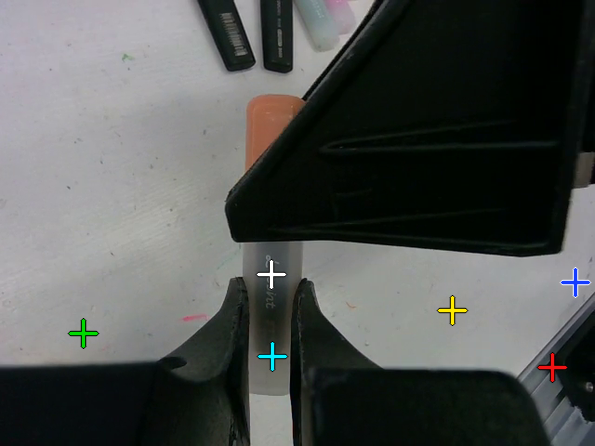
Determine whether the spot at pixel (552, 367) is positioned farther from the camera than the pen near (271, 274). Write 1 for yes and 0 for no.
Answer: 1
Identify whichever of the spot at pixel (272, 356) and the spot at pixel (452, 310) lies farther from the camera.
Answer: the spot at pixel (452, 310)
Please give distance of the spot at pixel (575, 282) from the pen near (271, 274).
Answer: 412 millimeters
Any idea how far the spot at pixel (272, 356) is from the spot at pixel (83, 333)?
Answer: 136 millimeters
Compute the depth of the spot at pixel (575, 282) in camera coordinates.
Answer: 396 millimeters
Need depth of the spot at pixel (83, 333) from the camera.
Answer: 205 millimeters
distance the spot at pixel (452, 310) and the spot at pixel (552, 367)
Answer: 141 millimeters
